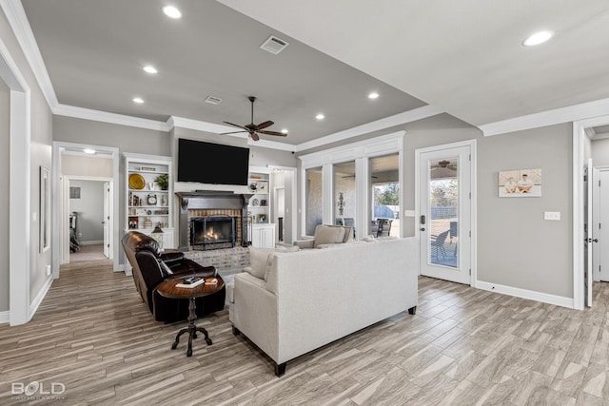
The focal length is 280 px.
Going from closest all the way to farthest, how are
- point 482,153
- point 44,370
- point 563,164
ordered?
point 44,370 < point 563,164 < point 482,153

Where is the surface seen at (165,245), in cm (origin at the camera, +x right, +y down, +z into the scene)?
(-291, 89, 584)

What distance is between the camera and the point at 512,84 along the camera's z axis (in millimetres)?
2900

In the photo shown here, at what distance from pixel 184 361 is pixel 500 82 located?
4.01m

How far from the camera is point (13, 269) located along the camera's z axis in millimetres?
3102

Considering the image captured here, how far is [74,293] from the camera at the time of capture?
426 centimetres

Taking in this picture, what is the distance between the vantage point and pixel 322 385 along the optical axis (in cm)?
210

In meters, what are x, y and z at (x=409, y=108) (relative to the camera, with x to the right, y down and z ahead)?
(1.91, -1.71, 5.08)

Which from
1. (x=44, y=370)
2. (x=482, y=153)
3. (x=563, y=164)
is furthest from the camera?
(x=482, y=153)

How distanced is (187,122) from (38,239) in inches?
128

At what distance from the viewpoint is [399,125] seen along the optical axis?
18.1 ft

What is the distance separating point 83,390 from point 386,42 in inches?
135

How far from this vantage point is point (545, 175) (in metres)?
3.85

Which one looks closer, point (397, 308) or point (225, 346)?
point (225, 346)

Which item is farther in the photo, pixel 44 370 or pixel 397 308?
pixel 397 308

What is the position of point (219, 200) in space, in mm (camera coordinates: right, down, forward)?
(-1955, -66, 6430)

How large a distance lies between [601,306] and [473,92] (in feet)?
11.0

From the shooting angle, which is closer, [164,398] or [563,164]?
[164,398]

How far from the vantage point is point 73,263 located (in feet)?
21.2

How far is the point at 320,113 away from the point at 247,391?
4.61 metres

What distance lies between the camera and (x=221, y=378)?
85.4 inches

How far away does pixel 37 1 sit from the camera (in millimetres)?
2463

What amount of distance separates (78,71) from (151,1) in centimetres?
224
